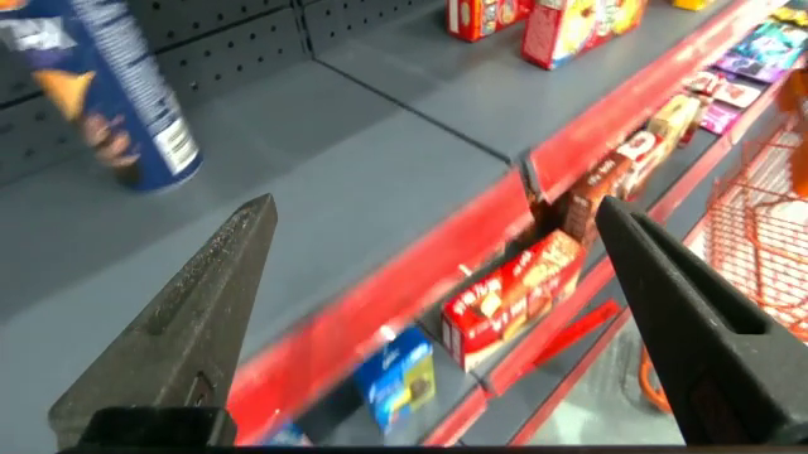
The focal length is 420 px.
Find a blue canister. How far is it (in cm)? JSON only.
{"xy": [126, 88], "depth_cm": 26.9}
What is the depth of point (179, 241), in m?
0.29
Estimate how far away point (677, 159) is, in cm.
88.6
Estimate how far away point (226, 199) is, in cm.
31.2
